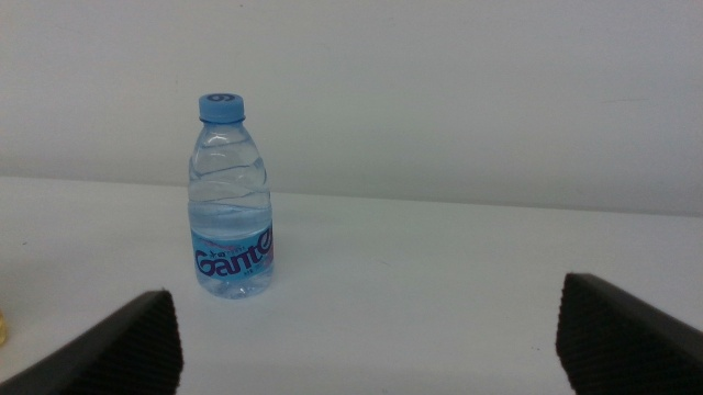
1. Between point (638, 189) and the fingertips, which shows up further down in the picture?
the fingertips
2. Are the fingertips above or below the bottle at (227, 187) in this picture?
below
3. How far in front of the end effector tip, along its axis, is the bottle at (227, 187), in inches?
10.5
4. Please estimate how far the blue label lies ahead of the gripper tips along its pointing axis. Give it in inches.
10.4
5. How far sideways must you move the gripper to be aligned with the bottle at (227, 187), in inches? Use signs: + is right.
-4.0
